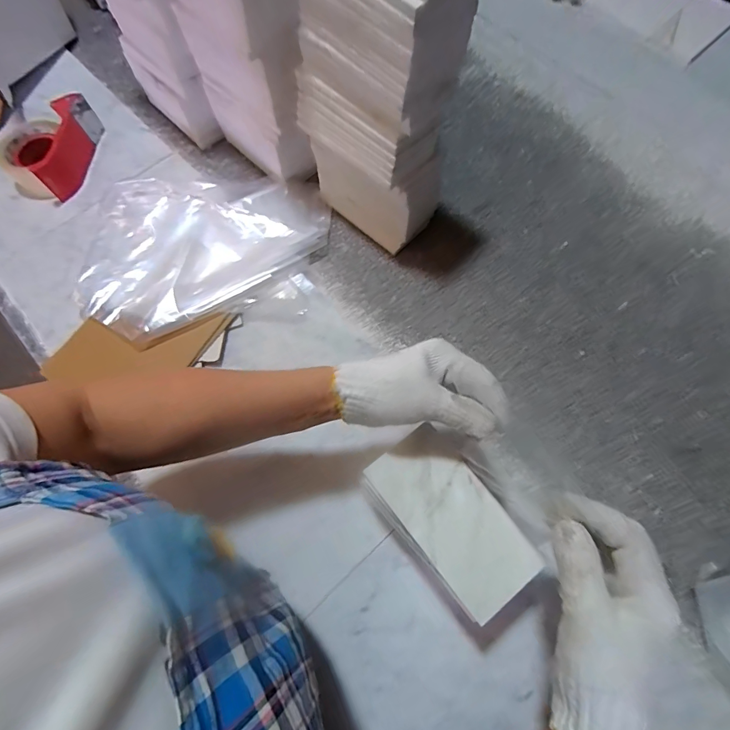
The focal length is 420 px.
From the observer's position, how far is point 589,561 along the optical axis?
0.253 meters

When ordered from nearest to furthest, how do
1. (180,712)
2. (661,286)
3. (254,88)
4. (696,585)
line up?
(180,712) < (696,585) < (254,88) < (661,286)

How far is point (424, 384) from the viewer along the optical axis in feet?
1.038

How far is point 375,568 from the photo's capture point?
0.428 metres

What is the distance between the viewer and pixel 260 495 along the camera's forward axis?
44.8 centimetres

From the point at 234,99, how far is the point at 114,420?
1.493 ft

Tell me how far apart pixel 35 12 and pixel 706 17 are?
1.155 m

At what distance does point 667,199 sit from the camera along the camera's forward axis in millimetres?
606

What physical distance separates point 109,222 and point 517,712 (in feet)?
2.369

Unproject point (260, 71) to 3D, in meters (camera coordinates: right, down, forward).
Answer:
(-0.116, -0.326, 0.466)

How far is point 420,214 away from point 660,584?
0.470 m

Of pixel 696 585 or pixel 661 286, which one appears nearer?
pixel 696 585

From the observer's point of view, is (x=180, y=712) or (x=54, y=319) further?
(x=54, y=319)

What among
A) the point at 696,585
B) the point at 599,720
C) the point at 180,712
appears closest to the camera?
the point at 180,712

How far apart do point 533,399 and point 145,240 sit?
531 millimetres

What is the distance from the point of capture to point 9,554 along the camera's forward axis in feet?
0.540

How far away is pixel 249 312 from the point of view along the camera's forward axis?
0.533 metres

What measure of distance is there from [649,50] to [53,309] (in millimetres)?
1015

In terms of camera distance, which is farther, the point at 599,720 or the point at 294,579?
the point at 294,579

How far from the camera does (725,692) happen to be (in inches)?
15.28

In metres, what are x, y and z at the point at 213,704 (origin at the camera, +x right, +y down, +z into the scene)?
(-0.063, 0.141, 0.174)

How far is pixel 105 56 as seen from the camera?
713 millimetres

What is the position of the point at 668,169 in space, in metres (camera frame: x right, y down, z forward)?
(0.454, -0.292, 0.626)
